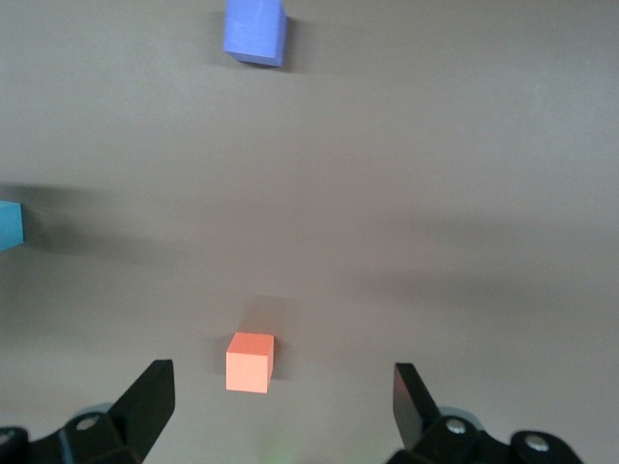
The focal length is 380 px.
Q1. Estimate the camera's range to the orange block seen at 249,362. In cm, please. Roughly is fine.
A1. 53 cm

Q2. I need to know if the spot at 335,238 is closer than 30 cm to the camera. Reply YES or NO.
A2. NO

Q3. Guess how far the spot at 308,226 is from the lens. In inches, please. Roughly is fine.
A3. 21 in

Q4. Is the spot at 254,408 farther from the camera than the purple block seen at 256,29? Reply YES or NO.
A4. YES

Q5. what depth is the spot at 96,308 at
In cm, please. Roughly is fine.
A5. 59 cm

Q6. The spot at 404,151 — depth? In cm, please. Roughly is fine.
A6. 50 cm

